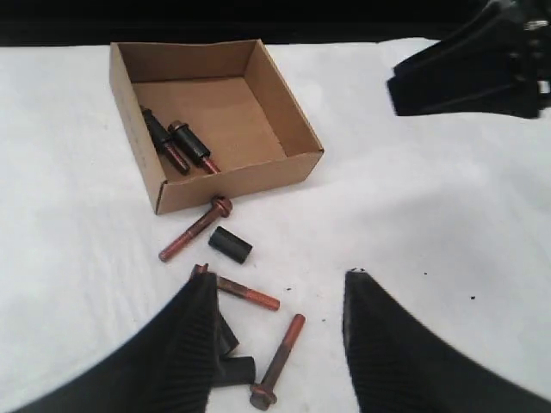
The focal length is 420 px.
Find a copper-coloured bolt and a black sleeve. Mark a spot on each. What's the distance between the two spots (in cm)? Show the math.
Copper-coloured bolt: at (248, 294), depth ≈ 32.8 cm
Black sleeve: at (229, 246), depth ≈ 34.2 cm
Difference in the image plane ≈ 3.9 cm
Depth difference = 34.2 − 32.8 = 1.4 cm
Distance = √(difference in the image plane² + depth difference²) = √(3.9² + 1.4²) = 4.1 cm
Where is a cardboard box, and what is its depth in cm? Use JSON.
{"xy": [232, 176], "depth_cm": 34.9}
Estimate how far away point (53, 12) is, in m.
0.454
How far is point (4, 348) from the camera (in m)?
0.269
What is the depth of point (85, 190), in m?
0.344
